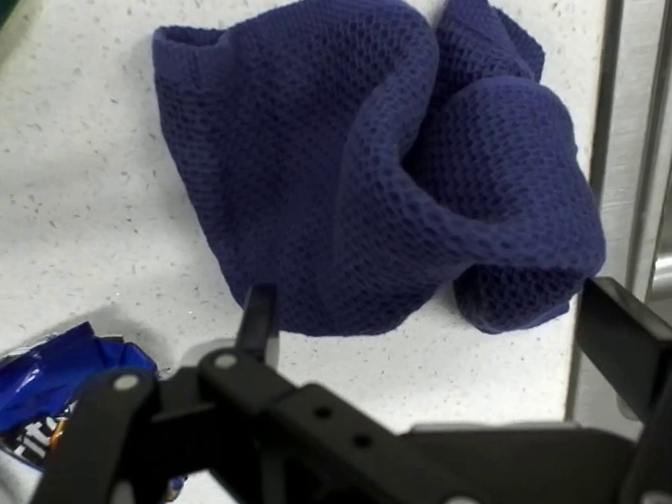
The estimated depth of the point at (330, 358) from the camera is 346 mm.
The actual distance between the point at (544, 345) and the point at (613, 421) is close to 106 mm.
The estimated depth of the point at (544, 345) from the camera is 367 mm.
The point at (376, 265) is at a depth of 182 mm.
